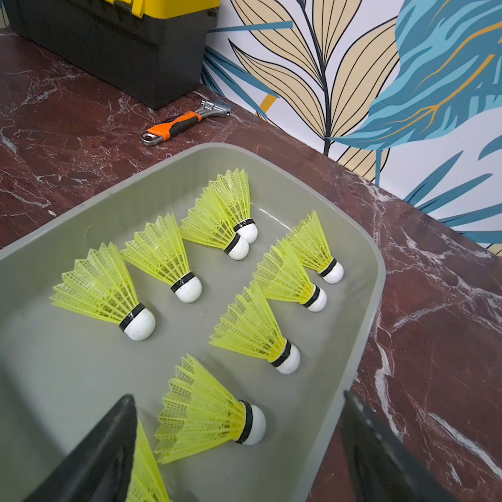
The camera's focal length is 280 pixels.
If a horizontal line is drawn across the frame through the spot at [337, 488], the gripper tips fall above it.
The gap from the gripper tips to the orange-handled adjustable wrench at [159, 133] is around 411 millimetres.
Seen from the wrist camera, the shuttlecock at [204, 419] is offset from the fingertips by 24 millimetres left.
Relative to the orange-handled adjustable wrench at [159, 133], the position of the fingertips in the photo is lower.
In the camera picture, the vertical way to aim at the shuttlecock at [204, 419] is down.
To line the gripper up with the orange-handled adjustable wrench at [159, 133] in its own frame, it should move 122 millimetres left and 42 millimetres up.
